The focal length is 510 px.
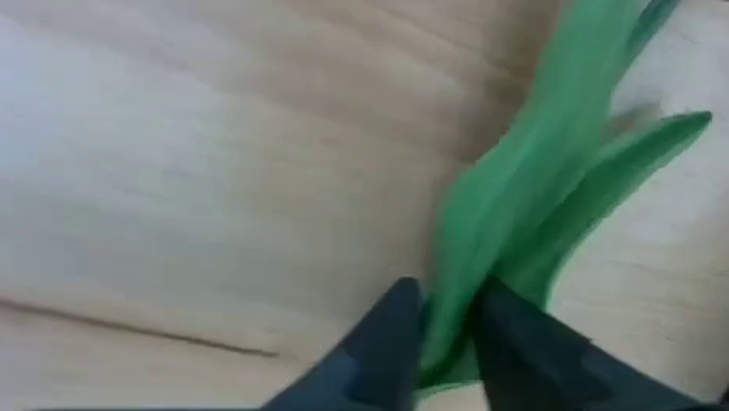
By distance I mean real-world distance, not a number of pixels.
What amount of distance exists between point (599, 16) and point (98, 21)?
81 mm

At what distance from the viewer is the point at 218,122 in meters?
0.093

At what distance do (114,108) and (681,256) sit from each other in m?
0.123

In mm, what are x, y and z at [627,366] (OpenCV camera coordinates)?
(36, 22, 66)

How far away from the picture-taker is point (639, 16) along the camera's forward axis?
8.8 cm

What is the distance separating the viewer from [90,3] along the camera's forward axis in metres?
0.085

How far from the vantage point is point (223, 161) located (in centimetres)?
9.5

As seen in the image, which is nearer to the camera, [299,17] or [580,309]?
[299,17]

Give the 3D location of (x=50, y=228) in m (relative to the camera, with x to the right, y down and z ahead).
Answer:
(-0.056, 0.004, 0.096)

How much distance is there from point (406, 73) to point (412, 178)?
0.066 ft

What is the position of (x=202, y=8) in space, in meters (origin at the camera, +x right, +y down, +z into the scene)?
(-0.026, -0.032, 0.087)

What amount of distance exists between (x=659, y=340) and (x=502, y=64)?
82mm

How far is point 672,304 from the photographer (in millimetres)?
118

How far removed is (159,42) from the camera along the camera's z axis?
0.088 metres

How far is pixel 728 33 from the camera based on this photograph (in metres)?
0.096

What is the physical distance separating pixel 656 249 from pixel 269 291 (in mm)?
88

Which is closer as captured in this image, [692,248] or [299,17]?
[299,17]

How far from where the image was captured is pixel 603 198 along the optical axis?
0.304 ft

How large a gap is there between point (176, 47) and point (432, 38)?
44 mm

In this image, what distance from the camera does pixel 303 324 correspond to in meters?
0.109
